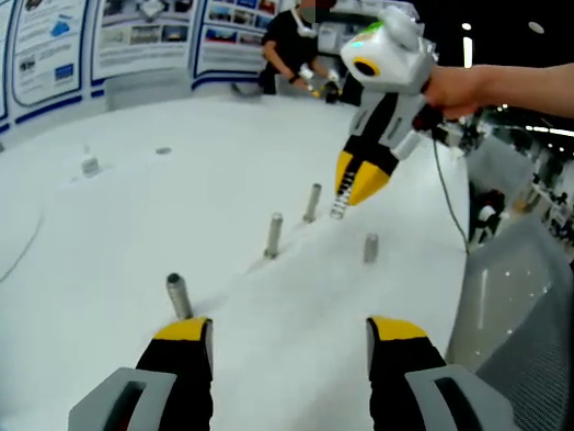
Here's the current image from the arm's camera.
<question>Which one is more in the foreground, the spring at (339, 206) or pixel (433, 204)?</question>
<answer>spring at (339, 206)</answer>
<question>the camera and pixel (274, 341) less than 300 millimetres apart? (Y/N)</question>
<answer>Y</answer>
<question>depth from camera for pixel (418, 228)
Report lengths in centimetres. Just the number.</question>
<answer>37.9</answer>
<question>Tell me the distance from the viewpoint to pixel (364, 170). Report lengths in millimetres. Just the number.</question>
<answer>212</answer>
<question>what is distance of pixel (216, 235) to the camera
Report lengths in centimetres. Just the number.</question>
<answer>28.1</answer>
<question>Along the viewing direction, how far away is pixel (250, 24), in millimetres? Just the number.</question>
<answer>1849</answer>
